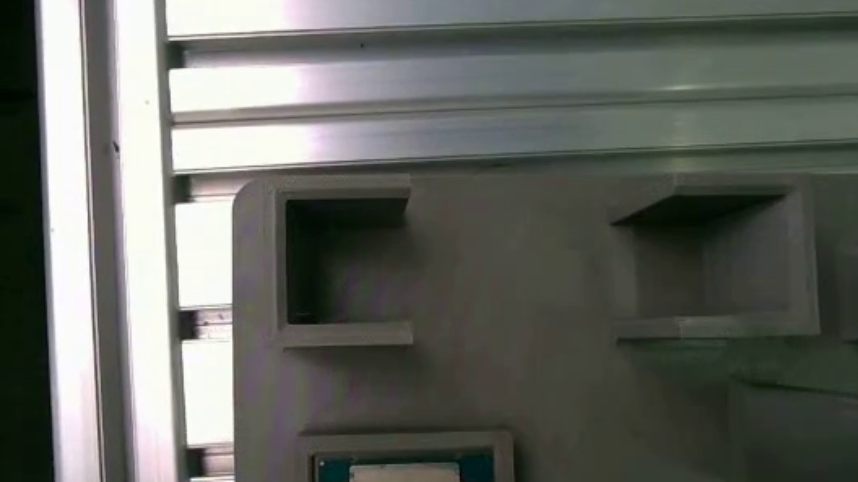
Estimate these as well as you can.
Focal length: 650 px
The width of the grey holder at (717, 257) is 5.0 cm.
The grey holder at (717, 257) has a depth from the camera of 17.7 cm.
